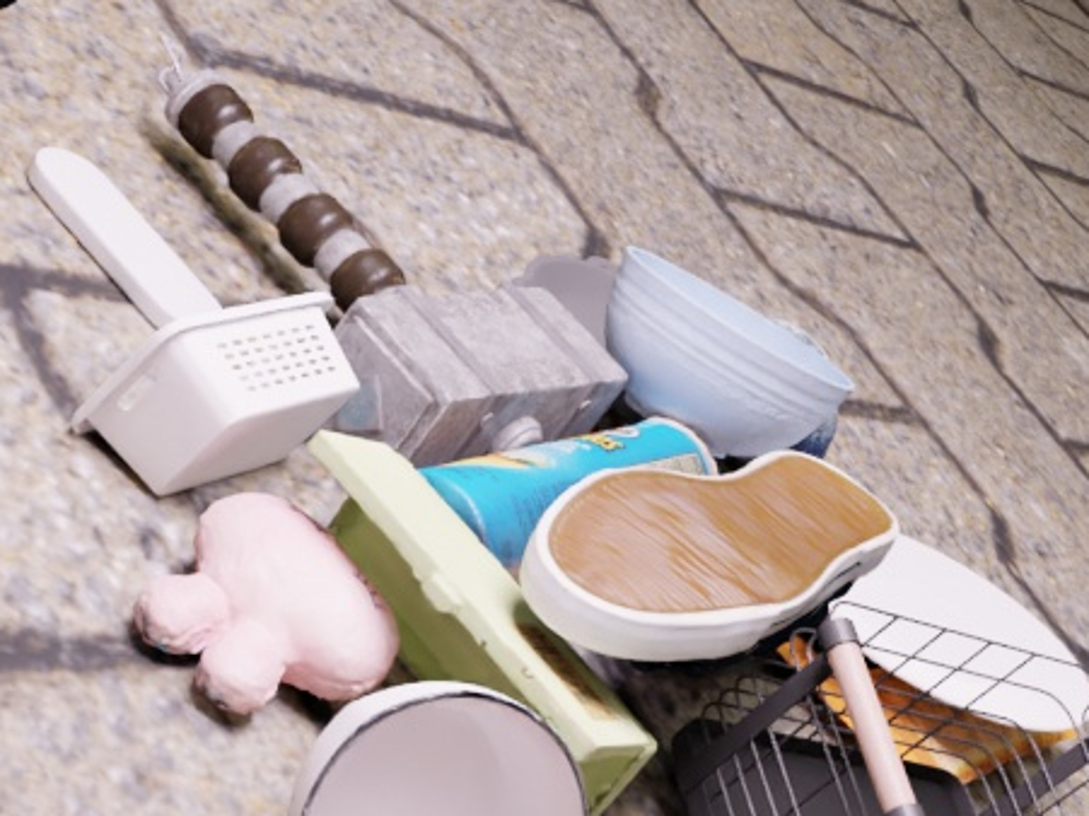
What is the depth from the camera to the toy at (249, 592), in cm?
93.4
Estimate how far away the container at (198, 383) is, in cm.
101.3
